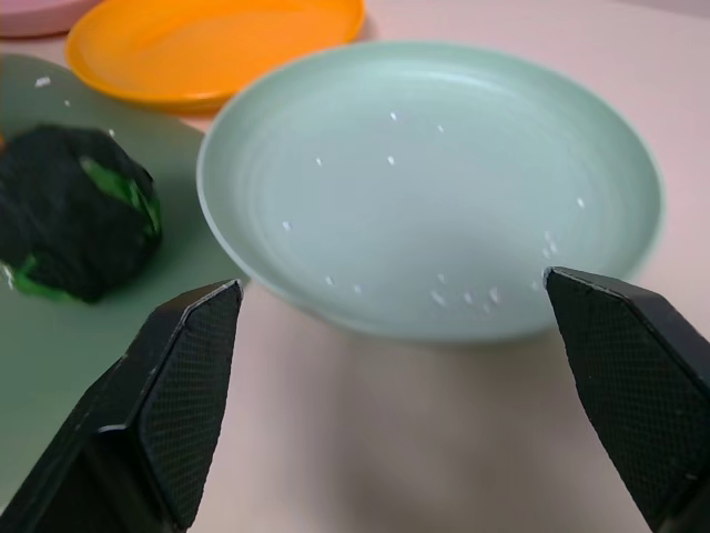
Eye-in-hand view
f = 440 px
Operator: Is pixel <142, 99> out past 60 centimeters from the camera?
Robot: No.
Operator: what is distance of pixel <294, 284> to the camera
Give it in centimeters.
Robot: 16.1 centimeters.
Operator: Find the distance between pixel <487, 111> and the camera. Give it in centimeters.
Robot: 23.4 centimeters.
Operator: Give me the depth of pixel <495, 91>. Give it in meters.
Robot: 0.239 meters.
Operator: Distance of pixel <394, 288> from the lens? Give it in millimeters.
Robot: 163 millimeters.
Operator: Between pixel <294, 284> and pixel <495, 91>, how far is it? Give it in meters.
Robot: 0.163 meters.
